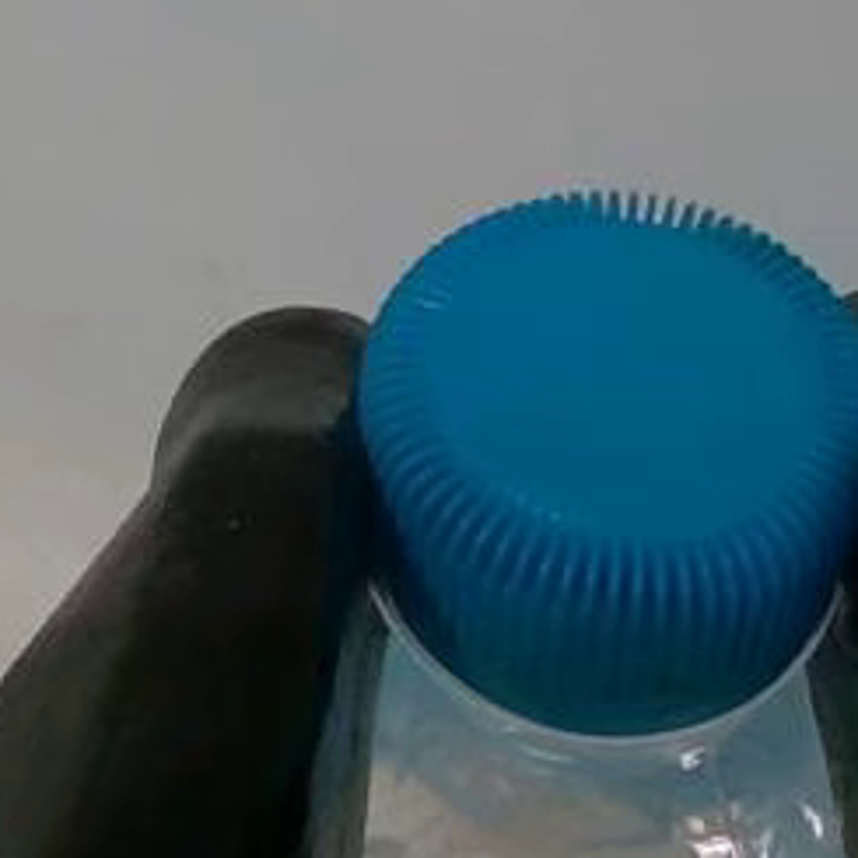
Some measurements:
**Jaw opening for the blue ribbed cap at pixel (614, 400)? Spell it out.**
Three centimetres

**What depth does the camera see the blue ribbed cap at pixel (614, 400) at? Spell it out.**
Eight centimetres

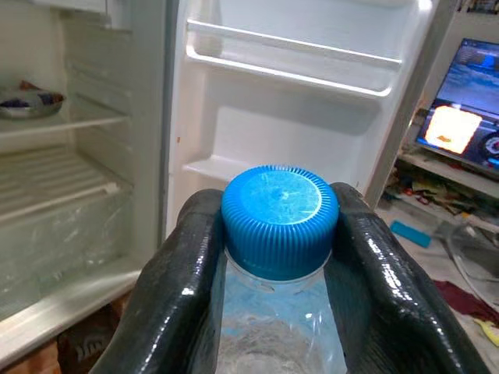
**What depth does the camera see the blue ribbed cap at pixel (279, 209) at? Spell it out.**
Eight centimetres

